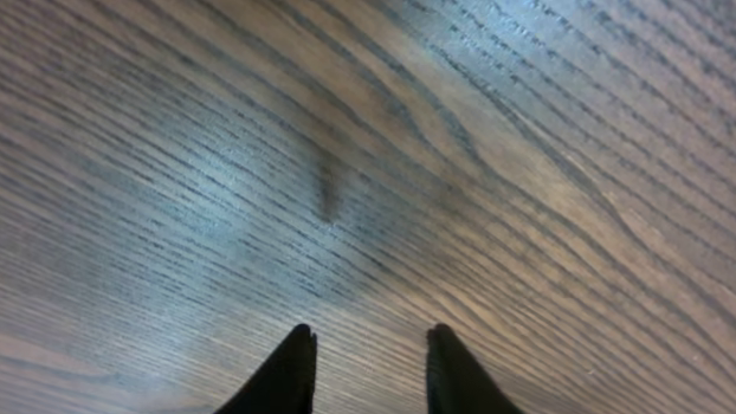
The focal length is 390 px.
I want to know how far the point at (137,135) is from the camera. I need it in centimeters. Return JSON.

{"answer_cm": 9.6}

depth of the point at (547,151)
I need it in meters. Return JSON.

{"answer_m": 0.099}

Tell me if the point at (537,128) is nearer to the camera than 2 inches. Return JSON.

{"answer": false}

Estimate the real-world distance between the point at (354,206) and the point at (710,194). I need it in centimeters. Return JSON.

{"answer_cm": 10.0}

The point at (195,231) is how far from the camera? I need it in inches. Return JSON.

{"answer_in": 4.4}

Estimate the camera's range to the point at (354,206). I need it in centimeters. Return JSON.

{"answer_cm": 10.8}

